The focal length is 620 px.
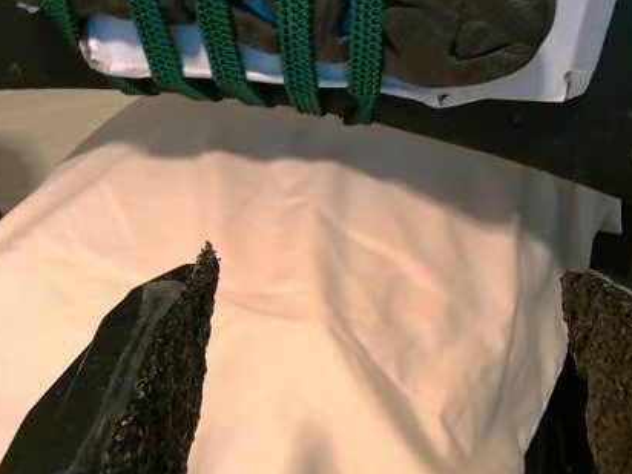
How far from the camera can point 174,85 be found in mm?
291

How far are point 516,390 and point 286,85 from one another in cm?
17.6

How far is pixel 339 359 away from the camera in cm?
25.6

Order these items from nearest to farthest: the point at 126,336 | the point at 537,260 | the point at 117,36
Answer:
the point at 126,336 < the point at 117,36 < the point at 537,260

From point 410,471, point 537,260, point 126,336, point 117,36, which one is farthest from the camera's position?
point 537,260

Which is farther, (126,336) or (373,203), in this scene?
(373,203)

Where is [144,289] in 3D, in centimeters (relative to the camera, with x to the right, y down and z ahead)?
(-2.5, 0.8, 9.3)

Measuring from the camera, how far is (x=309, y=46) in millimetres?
253

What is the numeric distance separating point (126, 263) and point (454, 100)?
16.7cm

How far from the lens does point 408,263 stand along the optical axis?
0.977 feet

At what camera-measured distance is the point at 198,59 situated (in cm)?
27.7

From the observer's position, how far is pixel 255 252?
0.292 metres

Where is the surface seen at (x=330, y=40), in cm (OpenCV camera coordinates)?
(0.6, -8.0, 25.0)

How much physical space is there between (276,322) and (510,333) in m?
0.115

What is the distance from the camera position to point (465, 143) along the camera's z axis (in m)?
0.292

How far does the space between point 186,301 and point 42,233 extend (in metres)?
0.244

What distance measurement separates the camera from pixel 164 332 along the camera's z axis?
85 millimetres

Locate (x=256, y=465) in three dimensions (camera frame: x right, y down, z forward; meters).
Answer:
(-0.022, 0.084, 0.232)

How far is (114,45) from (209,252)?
0.200 m

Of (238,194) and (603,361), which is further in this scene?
(238,194)

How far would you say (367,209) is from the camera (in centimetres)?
31.2

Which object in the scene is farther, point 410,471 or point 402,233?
point 402,233

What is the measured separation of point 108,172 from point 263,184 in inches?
3.41
